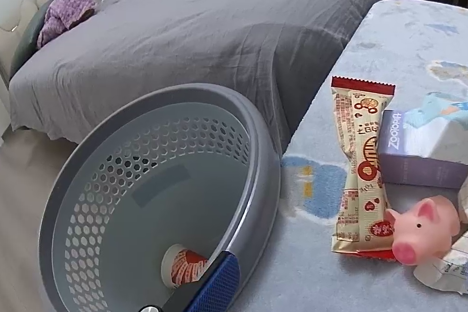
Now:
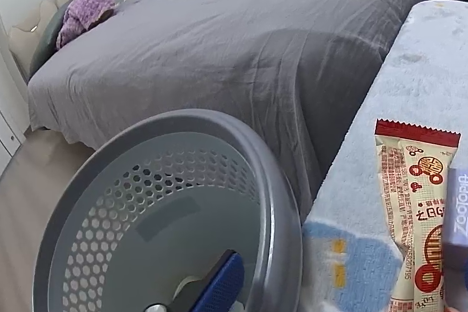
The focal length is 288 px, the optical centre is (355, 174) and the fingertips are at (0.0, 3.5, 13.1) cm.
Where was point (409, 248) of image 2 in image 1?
[353, 153]
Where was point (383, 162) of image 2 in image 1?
[337, 104]
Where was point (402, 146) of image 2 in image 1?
[351, 94]
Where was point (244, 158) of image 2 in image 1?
[236, 118]
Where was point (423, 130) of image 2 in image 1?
[366, 83]
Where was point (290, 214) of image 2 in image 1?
[272, 154]
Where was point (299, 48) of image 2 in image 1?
[275, 38]
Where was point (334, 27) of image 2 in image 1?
[304, 21]
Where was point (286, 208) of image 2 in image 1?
[269, 150]
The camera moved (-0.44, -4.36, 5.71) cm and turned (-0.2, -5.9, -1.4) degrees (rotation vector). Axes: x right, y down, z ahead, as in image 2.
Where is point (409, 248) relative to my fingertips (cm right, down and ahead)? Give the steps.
Match in image 1: (353, 153)
Lens distortion: small
With the camera's turn undone = (353, 153) rotated by (0.2, 5.9, 1.4) degrees = (383, 152)
Disparity in y = 152 - 248 = -96 px
Pixels from centre = 152 - 174 = -22 px
Depth = (focal length * move down - pixels from centre * move ahead) / disparity = (288 * (-4.36) - (-22) * 5.71) / (-96) = (-1255.68 - (-125.62)) / (-96) = -1130.06 / (-96) = 11.8 cm
Right of the camera ~ 2.3 cm
Down from the camera ~ 3.2 cm
From the fingertips = (right, down, depth) - fingertips = (2.3, 3.2, 11.8) - (0.0, 3.5, 13.1) = (2.3, -0.3, -1.3) cm
Between the fingers? maybe
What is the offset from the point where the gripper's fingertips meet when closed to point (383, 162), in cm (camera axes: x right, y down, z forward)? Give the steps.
Match in image 1: (337, 104)
Lens distortion: small
With the camera's turn undone = (337, 104) rotated by (0.2, 5.9, 1.4) degrees = (368, 103)
Disparity in y = 103 - 162 = -59 px
Pixels from centre = 103 - 174 = -71 px
Depth = (focal length * move down - pixels from centre * move ahead) / disparity = (288 * (-4.36) - (-71) * 5.71) / (-59) = (-1255.68 - (-405.41)) / (-59) = -850.27 / (-59) = 14.4 cm
Right of the camera = (x - centre x) * depth / focal length = (383 - 355) * 14.4 / 288 = 1.4 cm
Down from the camera = (y - centre y) * depth / focal length = (162 - 174) * 14.4 / 288 = -0.6 cm
From the fingertips = (right, down, depth) - fingertips = (1.4, -0.6, 14.4) - (0.0, 3.5, 13.1) = (1.4, -4.1, 1.3) cm
Between the fingers? no
